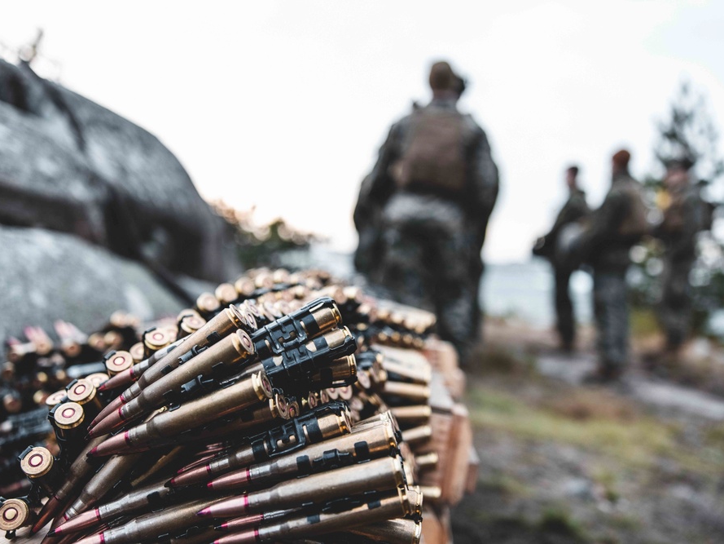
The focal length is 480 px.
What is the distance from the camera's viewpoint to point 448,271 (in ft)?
18.5

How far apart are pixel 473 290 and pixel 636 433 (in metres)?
2.54

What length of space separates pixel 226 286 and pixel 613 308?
23.8ft

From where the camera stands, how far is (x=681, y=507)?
3.67 meters

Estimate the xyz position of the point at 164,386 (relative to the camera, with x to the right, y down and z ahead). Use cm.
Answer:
(-48, 28, 117)

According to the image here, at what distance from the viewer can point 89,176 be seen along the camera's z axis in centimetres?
362

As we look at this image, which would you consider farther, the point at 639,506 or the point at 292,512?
the point at 639,506

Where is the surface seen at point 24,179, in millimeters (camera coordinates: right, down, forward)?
(-2074, -565, 2932)

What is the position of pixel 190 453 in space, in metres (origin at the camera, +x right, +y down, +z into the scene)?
(-0.43, 0.46, 1.21)

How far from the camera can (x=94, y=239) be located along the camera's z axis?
3.63 meters

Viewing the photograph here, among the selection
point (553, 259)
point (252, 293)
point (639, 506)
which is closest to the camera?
point (252, 293)

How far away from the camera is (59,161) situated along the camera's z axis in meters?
3.33

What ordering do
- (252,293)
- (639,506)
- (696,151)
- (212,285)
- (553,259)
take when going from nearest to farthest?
(252,293), (639,506), (212,285), (553,259), (696,151)

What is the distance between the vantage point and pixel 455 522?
10.3 ft

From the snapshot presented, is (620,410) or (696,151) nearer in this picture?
(620,410)

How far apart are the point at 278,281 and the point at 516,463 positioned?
305 centimetres

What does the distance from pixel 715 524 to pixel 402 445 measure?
126 inches

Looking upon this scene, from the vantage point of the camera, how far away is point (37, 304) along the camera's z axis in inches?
99.3

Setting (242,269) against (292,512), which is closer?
(292,512)

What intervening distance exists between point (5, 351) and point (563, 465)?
4.24 meters

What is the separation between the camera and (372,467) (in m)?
1.08

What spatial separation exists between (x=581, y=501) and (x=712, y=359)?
25.6ft

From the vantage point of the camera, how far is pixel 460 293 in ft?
18.9
